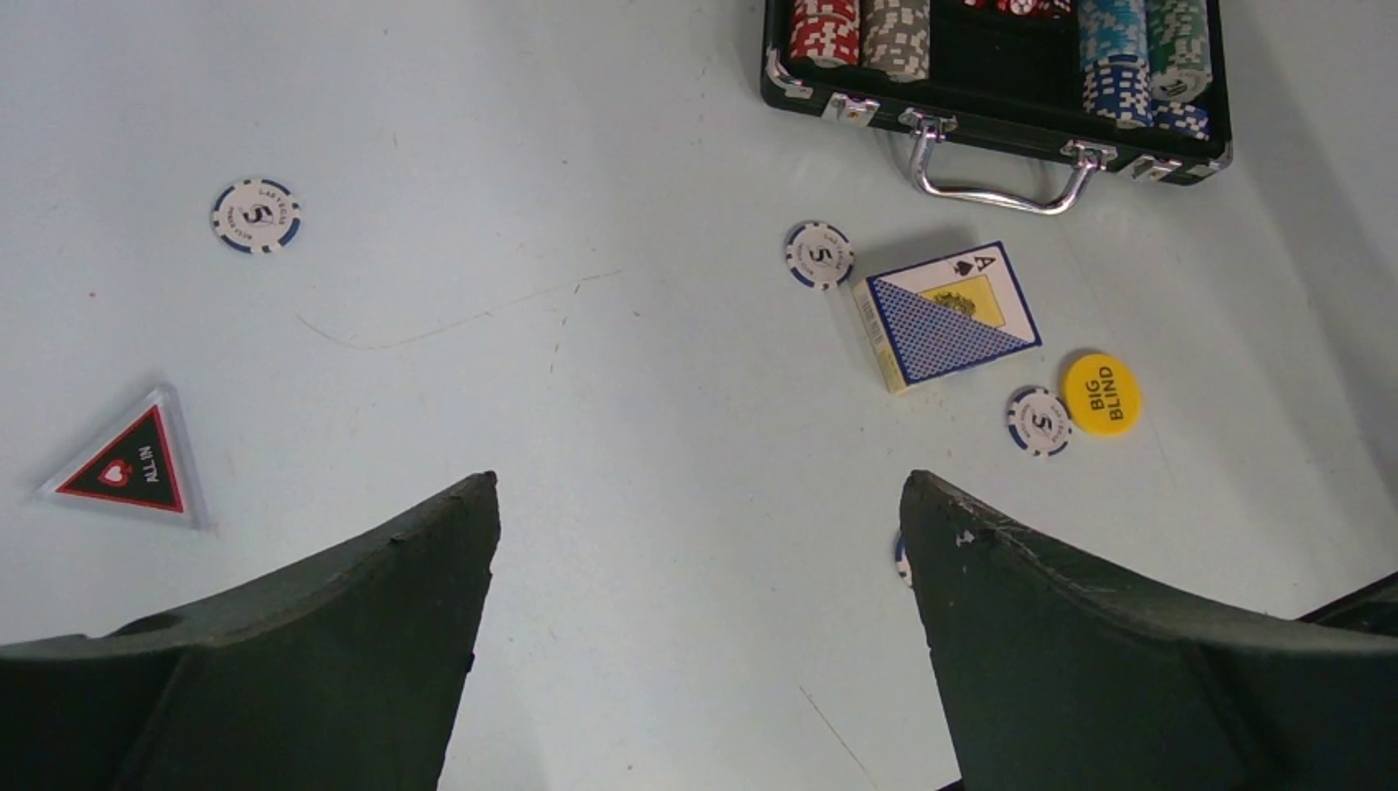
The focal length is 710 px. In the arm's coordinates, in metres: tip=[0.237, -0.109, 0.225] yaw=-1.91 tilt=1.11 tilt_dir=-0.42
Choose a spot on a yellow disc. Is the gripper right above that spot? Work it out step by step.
Yellow disc: at (1103, 399)
Spot straight below the gripper: (630, 531)
Gap right in the image: about 0.278 m
Gap up in the image: about 0.078 m
Image right, in the arm's axes = (cos(yaw), sin(yaw)) = (cos(-1.91), sin(-1.91)) = (-0.333, -0.943)
Image up, in the arm's axes = (-sin(yaw), cos(yaw)) = (0.943, -0.333)
Move = gap right * image right + gap up * image up = 0.278 * (-0.333, -0.943) + 0.078 * (0.943, -0.333) = (-0.019, -0.288) m
Goal = tip + move = (0.237, -0.109) + (-0.019, -0.288) = (0.218, -0.397) m
Distance to move = sqrt((-0.019)^2 + (-0.288)^2) = 0.289 m
Lined up (within 0.02 m)? 0.289 >= 0.02, so no
